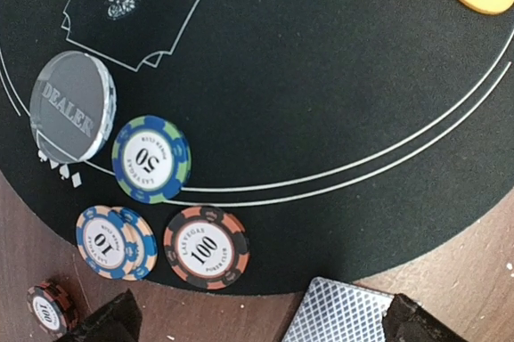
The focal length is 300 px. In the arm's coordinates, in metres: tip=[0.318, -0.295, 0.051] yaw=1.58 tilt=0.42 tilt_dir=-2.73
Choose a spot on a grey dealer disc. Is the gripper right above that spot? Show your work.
Grey dealer disc: at (73, 98)
Where the gripper would land: (276, 272)
Gap right in the image ≈ -0.103 m
Gap up in the image ≈ 0.083 m
Image right, in the arm's axes = (cos(yaw), sin(yaw)) = (cos(1.58), sin(1.58)) = (-0.009, 1.000)
Image up, in the arm's axes = (-sin(yaw), cos(yaw)) = (-1.000, -0.009)
Move = gap right × image right + gap up × image up = -0.103 × (-0.009, 1.000) + 0.083 × (-1.000, -0.009) = (-0.082, -0.104) m
Target = tip + move = (0.318, -0.295) + (-0.082, -0.104) = (0.236, -0.399) m
Distance to move = √((-0.082)² + (-0.104)²) = 0.132 m
Lined up (within 0.02 m)? 0.132 ≥ 0.02, so no
